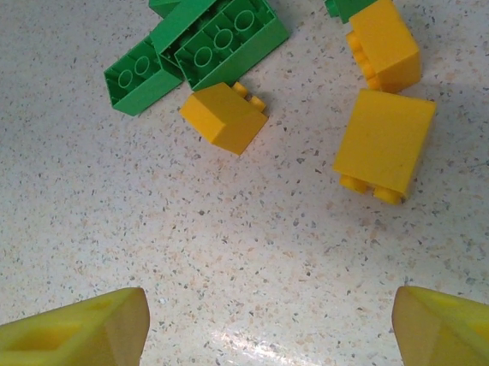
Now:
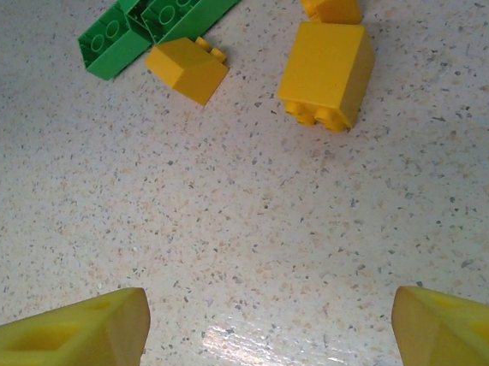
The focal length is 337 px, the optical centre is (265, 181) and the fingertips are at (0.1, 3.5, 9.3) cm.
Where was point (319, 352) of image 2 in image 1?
out of view
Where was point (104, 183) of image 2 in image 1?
[129, 225]
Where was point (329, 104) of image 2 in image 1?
[394, 187]
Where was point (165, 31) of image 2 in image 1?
[201, 75]
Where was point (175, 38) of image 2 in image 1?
[212, 83]
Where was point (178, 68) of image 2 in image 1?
[218, 122]
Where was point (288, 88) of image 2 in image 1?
[345, 162]
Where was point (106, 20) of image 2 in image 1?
[135, 54]
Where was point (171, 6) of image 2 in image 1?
[208, 47]
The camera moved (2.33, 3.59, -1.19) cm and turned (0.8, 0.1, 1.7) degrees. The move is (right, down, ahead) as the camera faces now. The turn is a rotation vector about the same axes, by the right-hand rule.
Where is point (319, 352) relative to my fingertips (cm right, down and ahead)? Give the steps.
Match in image 1: out of view, so can't triangulate
Depth ≈ 16.2 cm
Right of the camera ≈ 2.6 cm
Down from the camera ≈ 8.4 cm
From the fingertips = (right, down, depth) - fingertips = (2.6, 8.4, 16.2) - (0.1, 3.5, 9.3) = (2.5, 4.9, 6.9) cm
Between the fingers? no
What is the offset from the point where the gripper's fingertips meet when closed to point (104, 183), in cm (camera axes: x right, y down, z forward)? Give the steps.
Match in image 1: (129, 225)
Lens distortion: small
Without the rotation = (129, 225) rotated by (-0.8, -0.1, -1.7) degrees = (129, 234)
Disparity in y = 234 - 183 = 51 px
Pixels from centre = 234 - 181 = 53 px
Depth = (focal length * move down - pixels from centre * move ahead) / disparity = (337 * 3.59 - 53 * (-1.19)) / 51 = (1209.83 - (-63.07)) / 51 = 1272.9 / 51 = 25.0 cm
Right of the camera = (x - centre x) * depth / focal length = (104 - 265) * 25.0 / 337 = -11.9 cm
Down from the camera = (y - centre y) * depth / focal length = (183 - 181) * 25.0 / 337 = 0.1 cm
From the fingertips = (right, down, depth) - fingertips = (-11.9, 0.1, 25.0) - (0.1, 3.5, 9.3) = (-12.0, -3.4, 15.7) cm
Between the fingers? no
